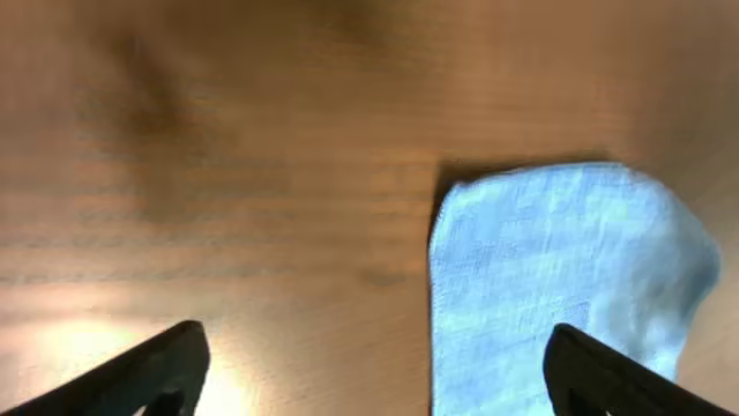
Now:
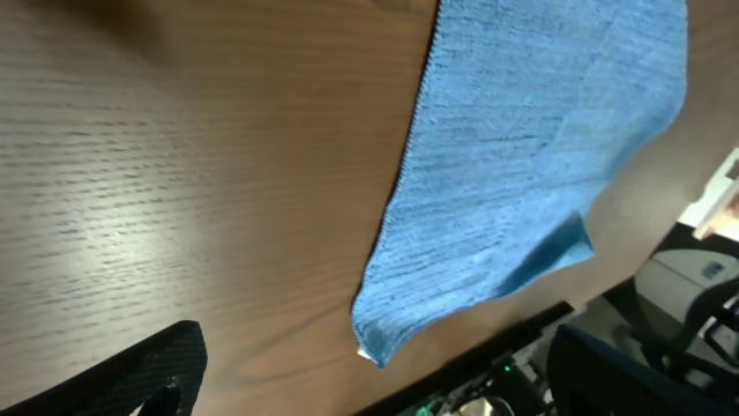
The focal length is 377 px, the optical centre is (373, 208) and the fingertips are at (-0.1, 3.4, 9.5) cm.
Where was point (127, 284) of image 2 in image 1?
out of view
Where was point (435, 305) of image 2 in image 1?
out of view
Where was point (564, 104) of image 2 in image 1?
[585, 291]
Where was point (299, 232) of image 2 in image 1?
out of view
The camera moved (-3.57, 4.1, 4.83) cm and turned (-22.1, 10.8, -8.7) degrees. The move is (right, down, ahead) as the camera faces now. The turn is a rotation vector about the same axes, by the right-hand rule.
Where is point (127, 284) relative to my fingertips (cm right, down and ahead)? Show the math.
In image 1: out of view, so can't triangulate
Depth ≈ 16.1 cm
Right of the camera = (x - centre x) · depth / focal length = (127 - 373) · 16.1 / 377 = -10.5 cm
Down from the camera = (y - centre y) · depth / focal length = (284 - 208) · 16.1 / 377 = 3.2 cm
From the fingertips = (right, down, depth) - fingertips = (-10.5, 3.2, 16.1) - (-0.1, 3.4, 9.5) = (-10.4, -0.2, 6.6) cm
Is that point where the fingertips would close? no
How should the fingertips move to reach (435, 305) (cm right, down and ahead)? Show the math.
In image 1: out of view, so can't triangulate
Depth ≈ 34.4 cm
Right of the camera ≈ 5.8 cm
Down from the camera ≈ 8.9 cm
From the fingertips = (right, down, depth) - fingertips = (5.8, 8.9, 34.4) - (-0.1, 3.4, 9.5) = (5.9, 5.5, 24.9) cm
Is that point where the fingertips would close? no
